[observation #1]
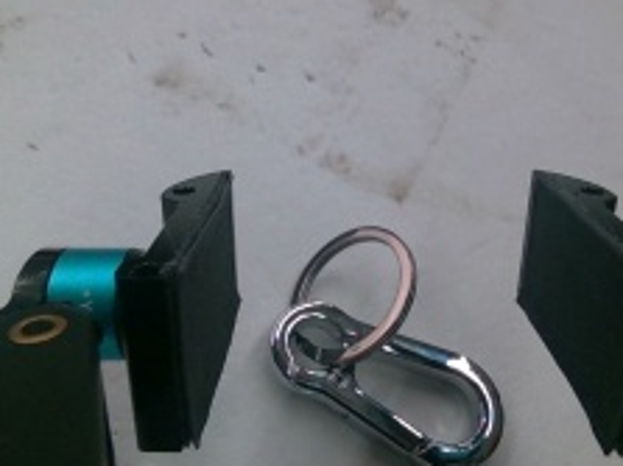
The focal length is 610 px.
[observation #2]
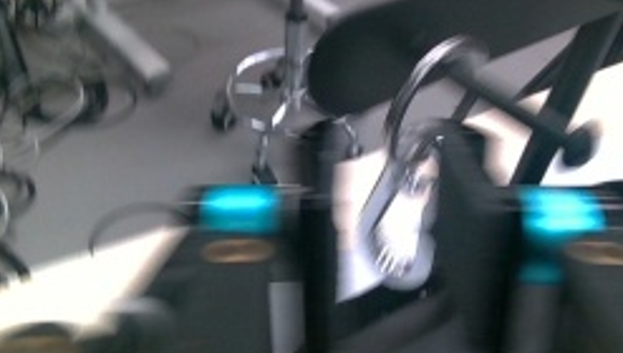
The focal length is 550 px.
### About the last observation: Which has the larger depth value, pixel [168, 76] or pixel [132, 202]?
Pixel [168, 76]

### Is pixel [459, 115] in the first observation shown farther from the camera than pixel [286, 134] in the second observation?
No

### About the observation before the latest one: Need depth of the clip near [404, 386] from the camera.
5.0 in

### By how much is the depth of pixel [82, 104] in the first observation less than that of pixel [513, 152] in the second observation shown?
8.5 in

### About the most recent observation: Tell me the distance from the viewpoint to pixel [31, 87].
55.2 in

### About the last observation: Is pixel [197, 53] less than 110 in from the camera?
Yes

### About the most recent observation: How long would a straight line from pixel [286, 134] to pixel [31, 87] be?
26.0 in

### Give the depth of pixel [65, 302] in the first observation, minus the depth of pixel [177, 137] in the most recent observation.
-49.4 in

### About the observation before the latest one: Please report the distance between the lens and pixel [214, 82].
6.6 in

